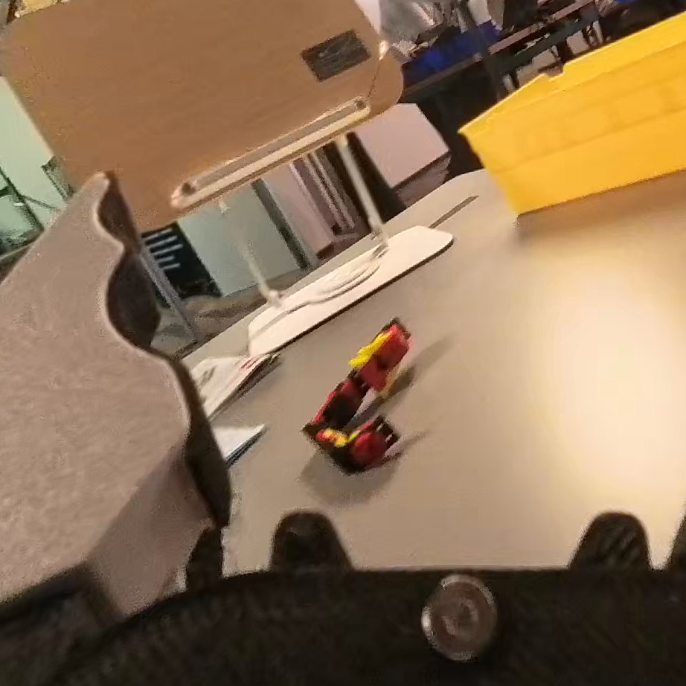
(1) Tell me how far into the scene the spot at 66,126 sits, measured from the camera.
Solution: About 57.3 cm.
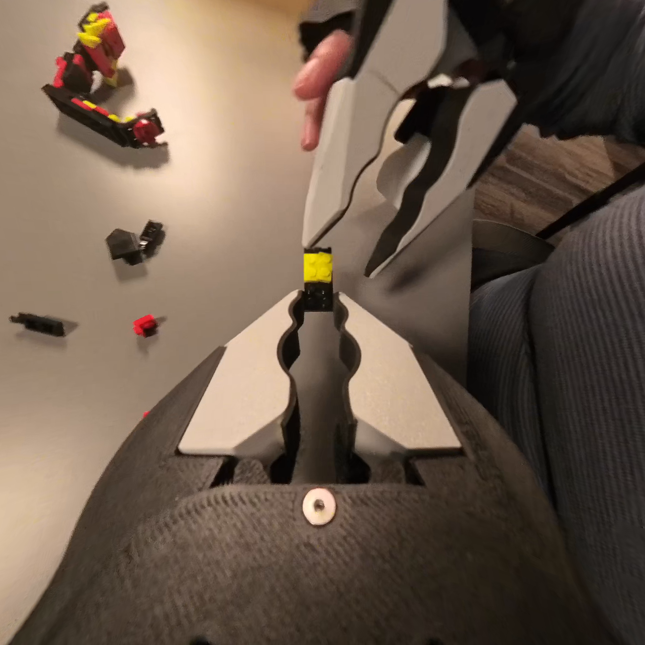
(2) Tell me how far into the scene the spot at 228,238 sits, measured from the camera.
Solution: About 19.2 cm.
